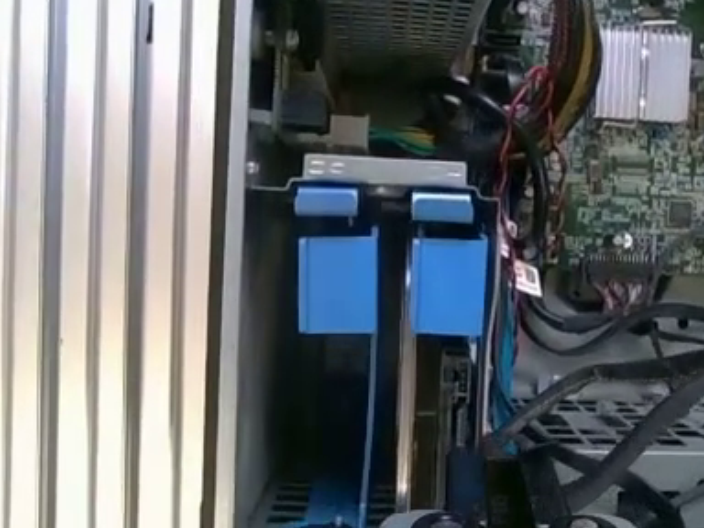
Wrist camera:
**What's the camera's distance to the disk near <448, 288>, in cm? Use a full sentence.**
The disk near <448, 288> sits 19.6cm from the camera.

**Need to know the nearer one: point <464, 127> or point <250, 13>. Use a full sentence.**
Between point <464, 127> and point <250, 13>, the one more in the foreground is point <250, 13>.

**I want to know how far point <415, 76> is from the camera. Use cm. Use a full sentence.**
From the lens, point <415, 76> is about 31.0cm away.

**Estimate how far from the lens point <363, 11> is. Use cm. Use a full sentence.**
The camera is separated from point <363, 11> by 22.7cm.

